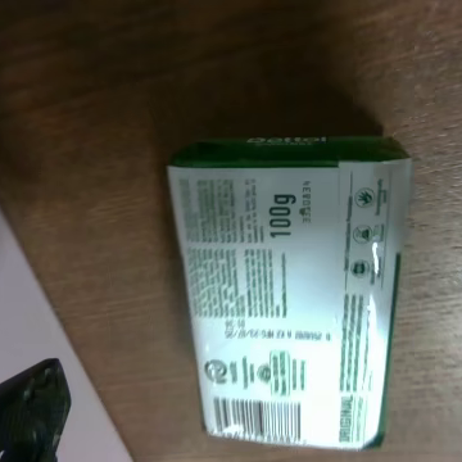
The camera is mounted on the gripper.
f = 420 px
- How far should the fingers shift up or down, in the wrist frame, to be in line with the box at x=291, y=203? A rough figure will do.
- up: 37 mm
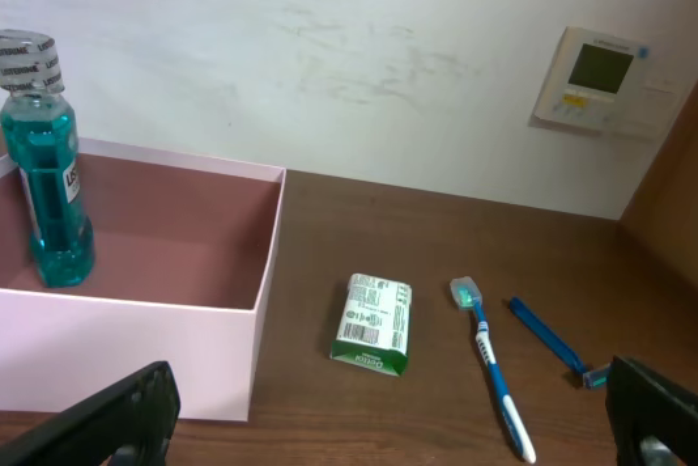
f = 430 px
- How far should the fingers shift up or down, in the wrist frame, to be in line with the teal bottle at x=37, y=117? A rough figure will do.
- up: 25 mm
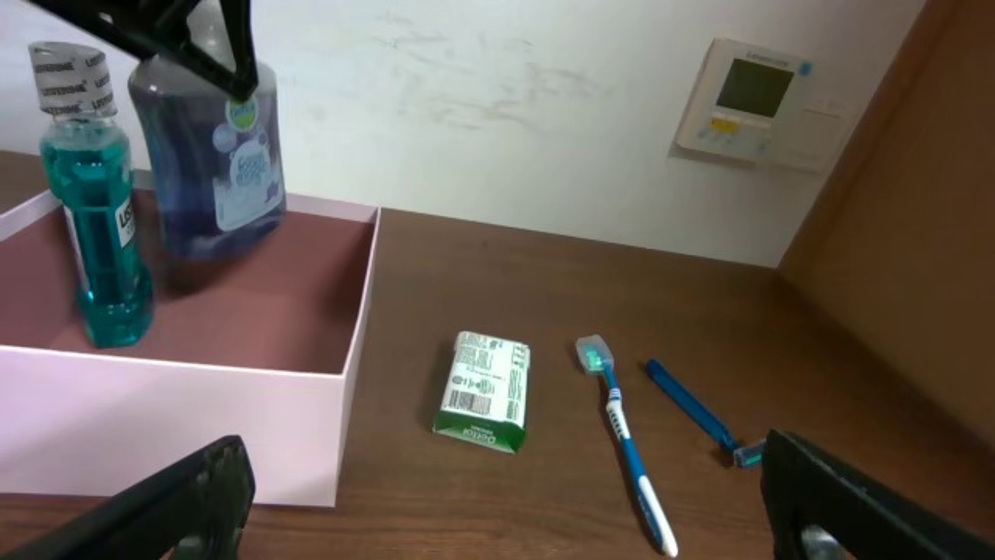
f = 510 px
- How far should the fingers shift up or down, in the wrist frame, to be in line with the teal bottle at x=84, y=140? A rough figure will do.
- up: 27 mm
